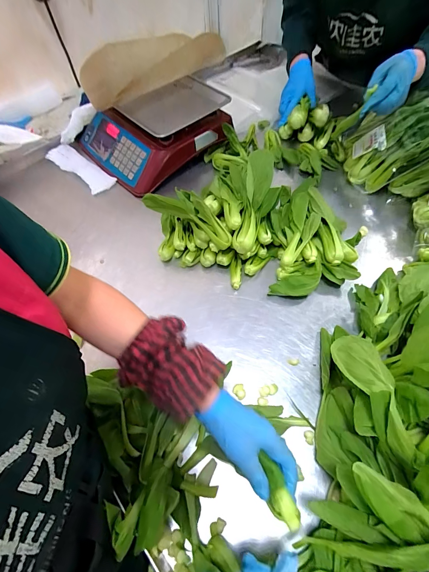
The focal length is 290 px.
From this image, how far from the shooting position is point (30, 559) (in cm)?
22.5

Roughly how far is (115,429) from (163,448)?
0.293 feet

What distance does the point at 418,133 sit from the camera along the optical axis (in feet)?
1.991

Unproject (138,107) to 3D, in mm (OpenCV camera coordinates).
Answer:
(-196, -463, 765)

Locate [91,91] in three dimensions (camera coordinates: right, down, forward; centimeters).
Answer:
(-32.4, -51.1, 77.4)

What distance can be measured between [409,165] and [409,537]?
649 mm

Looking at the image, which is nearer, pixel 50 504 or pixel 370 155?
pixel 50 504

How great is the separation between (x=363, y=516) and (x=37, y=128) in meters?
1.229

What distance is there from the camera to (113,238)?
2.330ft

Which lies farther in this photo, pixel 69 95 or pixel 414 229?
pixel 69 95

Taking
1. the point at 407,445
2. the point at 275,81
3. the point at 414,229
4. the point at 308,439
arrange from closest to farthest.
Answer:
1. the point at 407,445
2. the point at 308,439
3. the point at 414,229
4. the point at 275,81

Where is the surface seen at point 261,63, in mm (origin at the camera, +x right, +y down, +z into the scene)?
(173, -811, 1071)

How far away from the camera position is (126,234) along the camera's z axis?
27.77 inches

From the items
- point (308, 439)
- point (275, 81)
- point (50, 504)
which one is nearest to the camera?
point (50, 504)

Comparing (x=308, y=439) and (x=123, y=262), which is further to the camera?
(x=123, y=262)

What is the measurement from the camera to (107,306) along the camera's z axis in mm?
383

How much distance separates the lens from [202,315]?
1.938 ft

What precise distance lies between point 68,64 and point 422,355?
129.8 centimetres

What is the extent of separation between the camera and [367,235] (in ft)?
2.181

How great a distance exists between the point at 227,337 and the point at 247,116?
0.748 metres

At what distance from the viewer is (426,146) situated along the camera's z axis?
23.34 inches

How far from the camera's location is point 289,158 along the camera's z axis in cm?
78.8

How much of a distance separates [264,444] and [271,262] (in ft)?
1.225
